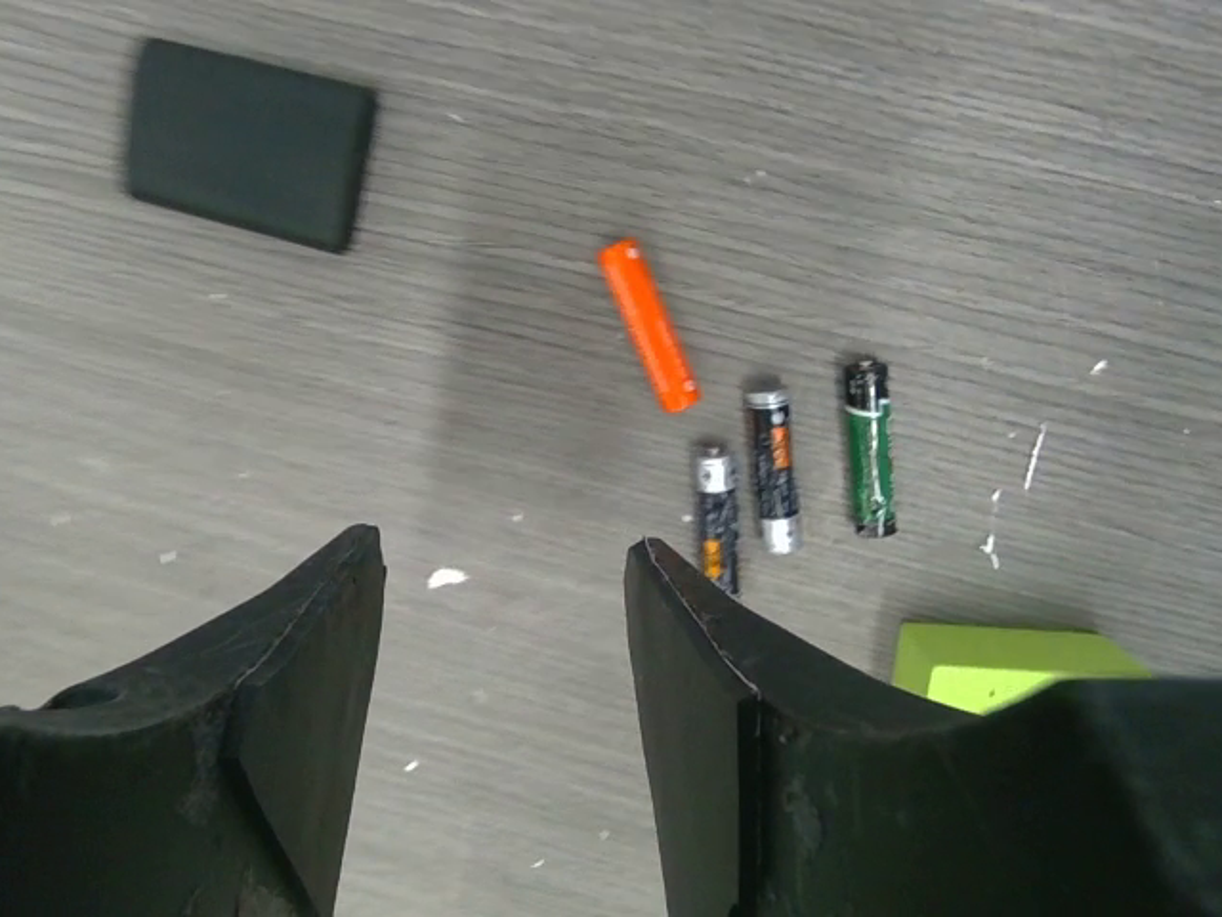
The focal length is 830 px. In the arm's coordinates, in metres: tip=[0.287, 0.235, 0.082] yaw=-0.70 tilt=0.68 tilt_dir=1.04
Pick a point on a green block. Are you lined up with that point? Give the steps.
Green block: pixel (970, 667)
Spot straight below the gripper: (544, 467)
Error right in the image ≈ 0.104 m
Error up in the image ≈ -0.041 m
Image right, in the arm's axes = (cos(yaw), sin(yaw)) = (cos(-0.70), sin(-0.70)) = (0.765, -0.644)
Image up, in the arm's axes = (-sin(yaw), cos(yaw)) = (0.644, 0.765)
Move = error right × image right + error up × image up = 0.104 × (0.765, -0.644) + (-0.041) × (0.644, 0.765) = (0.053, -0.098) m
Goal = tip + move = (0.287, 0.235) + (0.053, -0.098) = (0.340, 0.137) m
Length of the move = √(0.053² + (-0.098)²) = 0.111 m
Lined up (within 0.02 m)? 0.111 ≥ 0.02, so no
